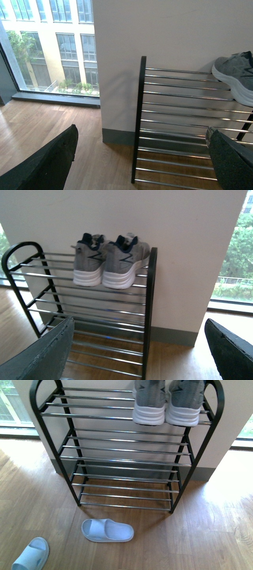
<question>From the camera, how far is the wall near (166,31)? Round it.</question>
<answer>48 cm</answer>
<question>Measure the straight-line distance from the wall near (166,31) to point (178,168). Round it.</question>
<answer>59 cm</answer>
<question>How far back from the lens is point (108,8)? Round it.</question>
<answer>48 cm</answer>
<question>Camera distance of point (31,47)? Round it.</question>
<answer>119 cm</answer>
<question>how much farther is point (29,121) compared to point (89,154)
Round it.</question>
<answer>29 cm</answer>
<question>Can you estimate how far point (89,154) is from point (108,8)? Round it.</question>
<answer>67 cm</answer>
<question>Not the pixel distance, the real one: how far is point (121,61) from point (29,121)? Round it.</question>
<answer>90 cm</answer>
